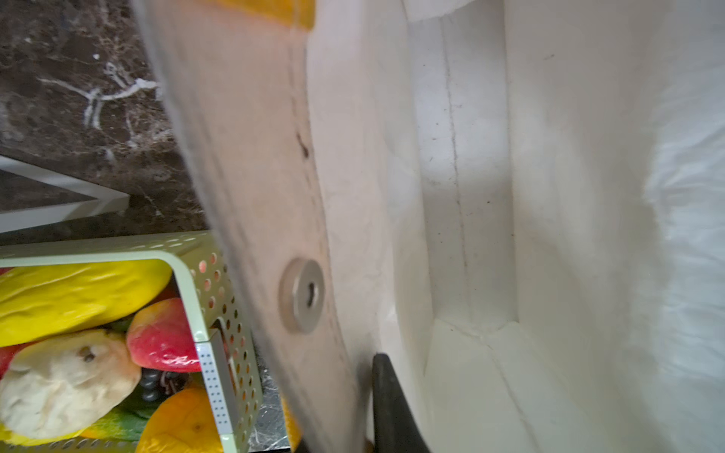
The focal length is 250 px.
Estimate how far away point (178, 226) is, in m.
0.245
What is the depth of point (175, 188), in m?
0.237
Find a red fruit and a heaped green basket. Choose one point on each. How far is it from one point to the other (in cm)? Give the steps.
Red fruit: pixel (159, 340), depth ~ 18.8 cm
Heaped green basket: pixel (190, 252), depth ~ 17.7 cm
Gap across the image ~ 6.9 cm
Depth gap = 18.8 - 17.7 = 1.1 cm
Straight-line distance = sqrt(gap across the image**2 + depth gap**2) = sqrt(6.9**2 + 1.1**2) = 7.0 cm
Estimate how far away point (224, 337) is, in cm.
19.9
